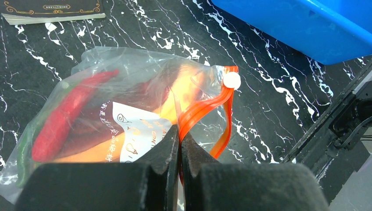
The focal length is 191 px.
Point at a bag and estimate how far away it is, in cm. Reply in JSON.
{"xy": [131, 70], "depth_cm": 31.8}
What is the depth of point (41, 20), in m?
0.304
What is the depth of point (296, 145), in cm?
38.8
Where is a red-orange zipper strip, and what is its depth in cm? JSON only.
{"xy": [206, 107], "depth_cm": 13.9}
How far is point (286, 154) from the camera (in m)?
0.378
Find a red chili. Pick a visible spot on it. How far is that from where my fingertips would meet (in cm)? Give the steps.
Where the fingertips would meet: at (180, 131), depth ≈ 14.9 cm
Red chili: at (66, 116), depth ≈ 27.5 cm
Ahead = object depth - fingertip depth = 27.5 - 14.9 = 12.6 cm
Right of the fingertips ≈ -16.8 cm
Down from the fingertips ≈ -0.6 cm
Total distance = sqrt(ahead^2 + right^2 + down^2) = sqrt(12.6^2 + (-16.8)^2 + (-0.6)^2) = 21.0 cm
